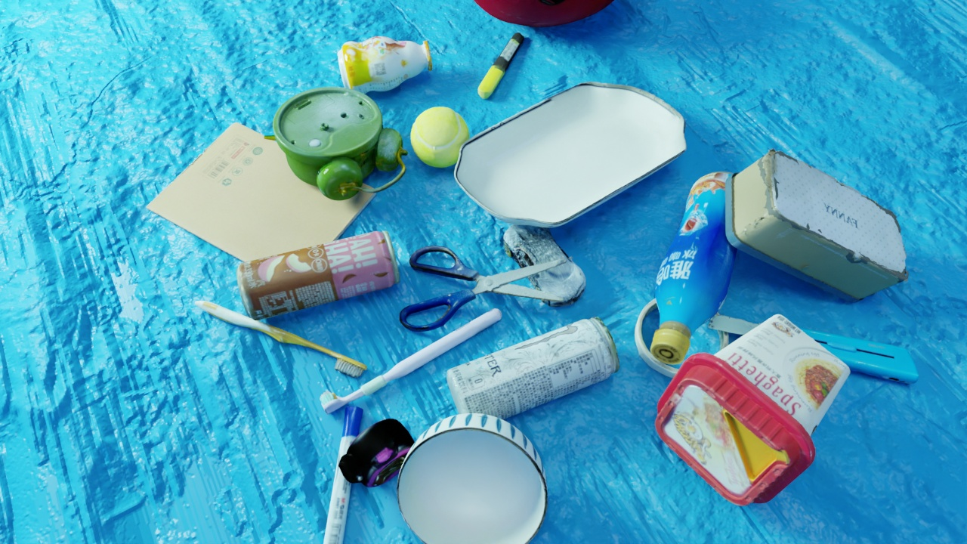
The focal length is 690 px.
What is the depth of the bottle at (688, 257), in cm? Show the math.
Endpoints: (727, 173), (664, 363)
Physical size ≈ 18.8 cm
Size in the image = √((727 − 664)² + (363 − 173)²) = 200 px
Depth = focal length × physical size / size in the image = 690 × 18.8 / 200 = 64.9 cm
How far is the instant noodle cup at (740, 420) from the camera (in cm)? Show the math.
Endpoints: (809, 336), (700, 476)
Physical size ≈ 14.7 cm
Size in the image = √((809 − 700)² + (476 − 336)²) = 177 px
Depth = focal length × physical size / size in the image = 690 × 14.7 / 177 = 57.3 cm
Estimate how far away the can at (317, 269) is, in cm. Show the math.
Endpoints: (240, 294), (395, 256)
Physical size ≈ 15.5 cm
Size in the image = √((395 − 240)² + (294 − 256)²) = 160 px
Depth = focal length × physical size / size in the image = 690 × 15.5 / 160 = 66.8 cm
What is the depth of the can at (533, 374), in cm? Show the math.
Endpoints: (453, 402), (613, 342)
Physical size ≈ 15.2 cm
Size in the image = √((613 − 453)² + (402 − 342)²) = 171 px
Depth = focal length × physical size / size in the image = 690 × 15.2 / 171 = 61.3 cm
